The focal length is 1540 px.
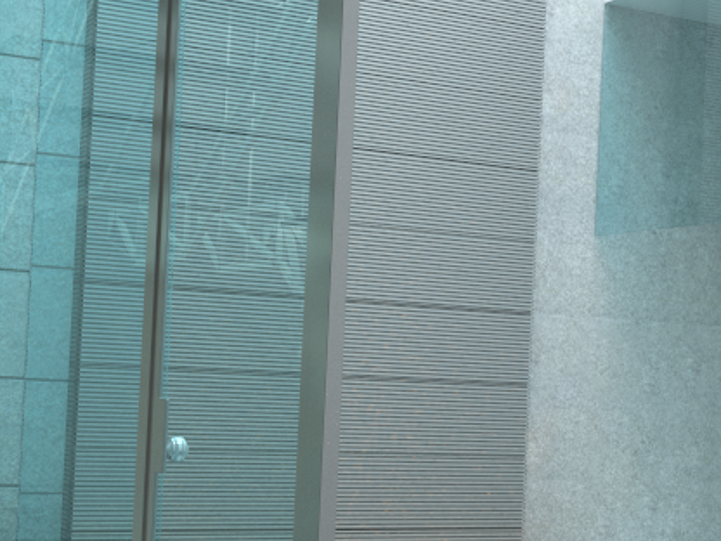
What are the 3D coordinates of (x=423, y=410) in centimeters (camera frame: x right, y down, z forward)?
(26, 58, 639)

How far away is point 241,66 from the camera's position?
2725 mm

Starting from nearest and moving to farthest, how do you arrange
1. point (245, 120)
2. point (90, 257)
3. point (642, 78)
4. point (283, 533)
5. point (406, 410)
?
1. point (283, 533)
2. point (245, 120)
3. point (90, 257)
4. point (406, 410)
5. point (642, 78)

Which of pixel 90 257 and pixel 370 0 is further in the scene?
pixel 370 0

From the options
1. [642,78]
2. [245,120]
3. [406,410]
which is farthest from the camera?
[642,78]

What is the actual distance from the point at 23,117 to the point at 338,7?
194cm

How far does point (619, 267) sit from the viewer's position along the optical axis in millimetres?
7098

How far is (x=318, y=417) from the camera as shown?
7.63 ft

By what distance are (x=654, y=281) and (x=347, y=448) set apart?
6.07 ft

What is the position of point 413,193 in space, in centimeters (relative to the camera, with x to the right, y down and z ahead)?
(22, -32, 641)

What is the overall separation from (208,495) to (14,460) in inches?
54.5

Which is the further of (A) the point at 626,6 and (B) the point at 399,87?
(A) the point at 626,6

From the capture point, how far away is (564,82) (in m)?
7.00

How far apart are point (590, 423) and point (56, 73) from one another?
12.5 ft

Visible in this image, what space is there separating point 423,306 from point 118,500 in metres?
3.34

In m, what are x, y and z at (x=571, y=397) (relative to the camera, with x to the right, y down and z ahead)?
(0.96, 0.58, 6.95)

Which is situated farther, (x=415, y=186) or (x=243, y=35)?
(x=415, y=186)

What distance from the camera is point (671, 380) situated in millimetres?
7208

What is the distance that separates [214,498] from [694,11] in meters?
4.44

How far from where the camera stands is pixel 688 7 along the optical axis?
656cm

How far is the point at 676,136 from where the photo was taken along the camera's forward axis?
656 centimetres

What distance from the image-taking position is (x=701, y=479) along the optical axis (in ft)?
23.8

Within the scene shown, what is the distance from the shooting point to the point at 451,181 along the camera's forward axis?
21.3ft
